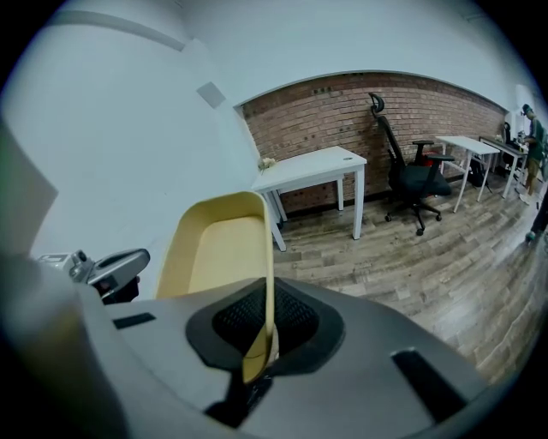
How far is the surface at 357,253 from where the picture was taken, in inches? 40 in
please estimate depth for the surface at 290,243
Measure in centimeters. 139 cm
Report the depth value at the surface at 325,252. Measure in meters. 1.14 m
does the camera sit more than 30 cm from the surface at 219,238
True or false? False
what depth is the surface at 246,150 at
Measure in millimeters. 1121 mm
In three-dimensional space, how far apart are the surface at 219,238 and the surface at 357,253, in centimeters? 120 cm
